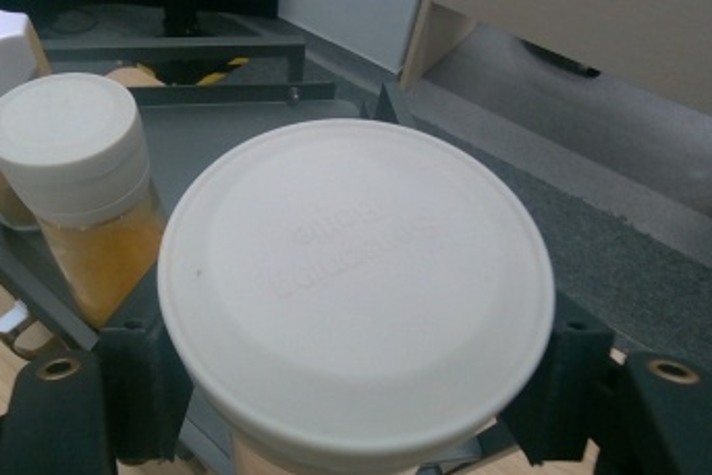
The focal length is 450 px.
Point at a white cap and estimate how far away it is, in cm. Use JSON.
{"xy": [65, 140], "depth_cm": 16.3}
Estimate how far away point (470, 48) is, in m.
1.92
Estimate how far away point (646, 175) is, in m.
1.50
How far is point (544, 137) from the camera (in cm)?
158.6
